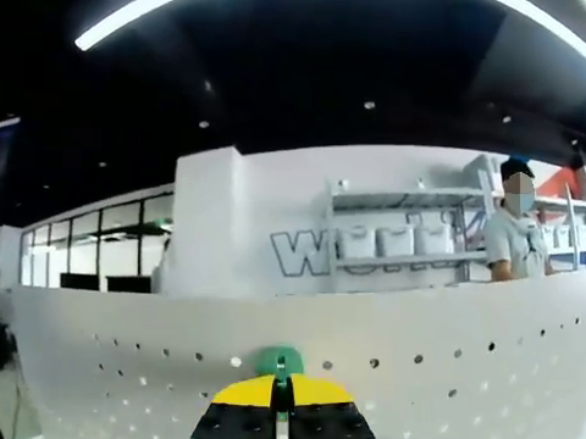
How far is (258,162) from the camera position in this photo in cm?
294.0

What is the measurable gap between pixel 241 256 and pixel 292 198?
32.45 inches

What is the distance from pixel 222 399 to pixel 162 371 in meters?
0.094

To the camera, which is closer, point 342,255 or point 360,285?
point 342,255

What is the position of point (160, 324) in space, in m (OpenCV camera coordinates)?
(-0.085, 0.066, 0.140)

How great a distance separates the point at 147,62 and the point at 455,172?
10.588 ft

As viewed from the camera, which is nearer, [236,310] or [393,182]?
[236,310]

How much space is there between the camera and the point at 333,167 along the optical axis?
9.125ft

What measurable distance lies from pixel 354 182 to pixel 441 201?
941mm

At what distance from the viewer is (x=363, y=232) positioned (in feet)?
6.432

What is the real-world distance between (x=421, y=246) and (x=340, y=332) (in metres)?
2.025

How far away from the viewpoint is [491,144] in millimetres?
2414

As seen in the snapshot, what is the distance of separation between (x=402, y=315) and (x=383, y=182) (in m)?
2.737

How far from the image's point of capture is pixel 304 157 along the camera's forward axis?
2861mm

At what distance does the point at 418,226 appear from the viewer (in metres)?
1.938

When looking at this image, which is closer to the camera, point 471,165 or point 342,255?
point 342,255

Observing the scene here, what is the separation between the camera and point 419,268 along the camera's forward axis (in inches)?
94.12

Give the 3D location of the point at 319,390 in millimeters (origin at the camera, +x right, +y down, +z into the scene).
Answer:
(11, 64, 82)

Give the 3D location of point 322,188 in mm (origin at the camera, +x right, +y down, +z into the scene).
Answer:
(319, -336, 2751)

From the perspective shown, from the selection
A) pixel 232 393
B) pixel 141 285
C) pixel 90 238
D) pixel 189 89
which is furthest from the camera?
pixel 90 238

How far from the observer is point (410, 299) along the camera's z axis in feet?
0.404

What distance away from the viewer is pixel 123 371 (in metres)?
0.137

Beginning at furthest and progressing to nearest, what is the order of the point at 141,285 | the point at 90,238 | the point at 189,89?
the point at 90,238
the point at 141,285
the point at 189,89
